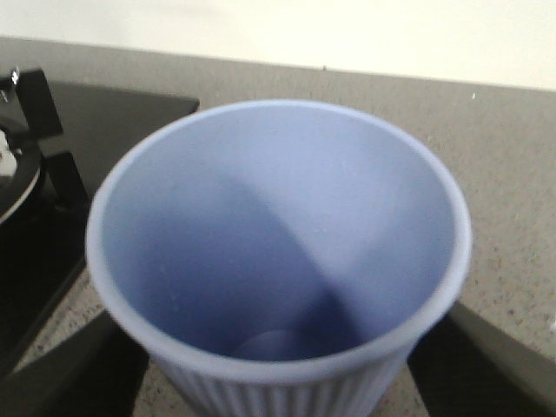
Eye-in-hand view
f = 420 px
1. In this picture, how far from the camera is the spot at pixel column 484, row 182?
The spot at pixel column 484, row 182 appears at a camera distance of 31.5 centimetres.
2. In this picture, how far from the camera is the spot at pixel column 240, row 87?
Measured from the camera, the spot at pixel column 240, row 87 is 41.5 centimetres away.
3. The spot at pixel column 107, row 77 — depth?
The camera depth at the spot at pixel column 107, row 77 is 42.4 centimetres.
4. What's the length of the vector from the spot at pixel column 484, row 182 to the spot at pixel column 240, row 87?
The estimated distance from the spot at pixel column 240, row 87 to the spot at pixel column 484, row 182 is 23.5 centimetres.
